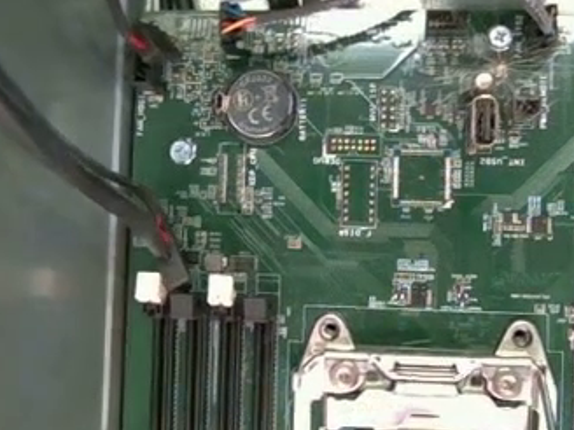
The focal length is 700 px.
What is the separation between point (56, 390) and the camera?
0.181 meters

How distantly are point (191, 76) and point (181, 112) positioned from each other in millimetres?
12

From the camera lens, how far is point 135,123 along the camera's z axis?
0.218 meters

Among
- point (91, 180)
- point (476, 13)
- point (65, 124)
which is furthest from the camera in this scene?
point (476, 13)

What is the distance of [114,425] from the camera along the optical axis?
215mm

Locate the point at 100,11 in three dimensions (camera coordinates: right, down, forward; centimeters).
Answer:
(-5.3, -5.8, 19.9)

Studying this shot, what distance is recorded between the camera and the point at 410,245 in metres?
0.204

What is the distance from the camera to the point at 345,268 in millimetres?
207

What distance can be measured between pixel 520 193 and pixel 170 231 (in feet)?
0.332

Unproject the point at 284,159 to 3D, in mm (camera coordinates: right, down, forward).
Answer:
(-1, -17, 210)

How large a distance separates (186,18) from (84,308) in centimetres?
9.2

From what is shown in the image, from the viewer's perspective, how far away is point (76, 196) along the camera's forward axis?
0.619 feet

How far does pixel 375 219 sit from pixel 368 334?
0.034 meters

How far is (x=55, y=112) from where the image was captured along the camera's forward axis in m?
0.175

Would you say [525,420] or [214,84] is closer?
[525,420]

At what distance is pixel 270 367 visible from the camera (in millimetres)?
205

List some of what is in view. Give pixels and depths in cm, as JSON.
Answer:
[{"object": "silvery cpu cover", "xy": [420, 378], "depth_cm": 19.7}]

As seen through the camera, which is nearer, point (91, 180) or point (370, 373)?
point (91, 180)
